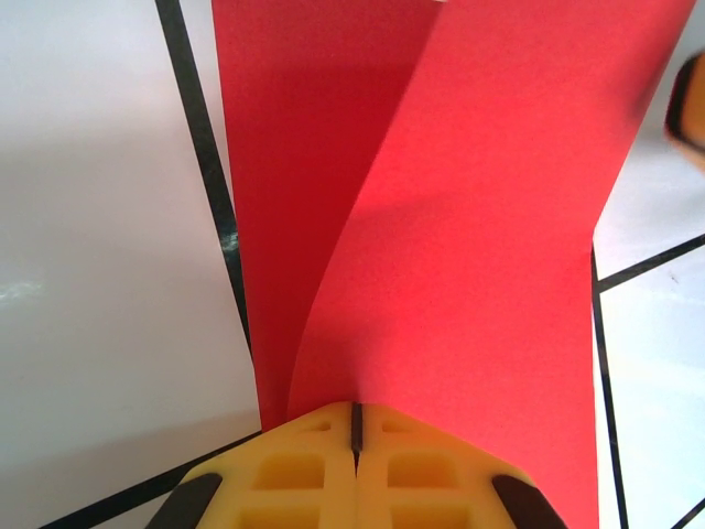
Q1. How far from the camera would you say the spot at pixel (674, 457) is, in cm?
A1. 15.5 cm.

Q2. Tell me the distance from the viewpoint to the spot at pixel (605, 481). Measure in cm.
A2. 13.8 cm.

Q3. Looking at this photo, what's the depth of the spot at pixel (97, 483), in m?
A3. 0.075 m.

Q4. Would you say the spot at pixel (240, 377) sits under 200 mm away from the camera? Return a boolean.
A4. True

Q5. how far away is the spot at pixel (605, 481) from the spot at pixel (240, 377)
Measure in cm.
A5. 12.5 cm.

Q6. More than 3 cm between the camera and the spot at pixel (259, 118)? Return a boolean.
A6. True

